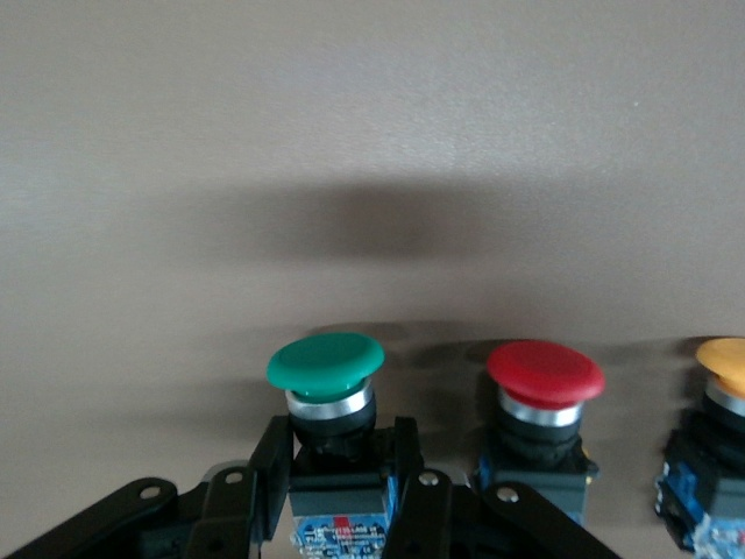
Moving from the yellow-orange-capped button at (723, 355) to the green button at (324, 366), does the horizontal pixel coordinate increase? no
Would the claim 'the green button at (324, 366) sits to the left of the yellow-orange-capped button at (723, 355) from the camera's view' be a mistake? no
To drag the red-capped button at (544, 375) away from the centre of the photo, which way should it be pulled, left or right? right
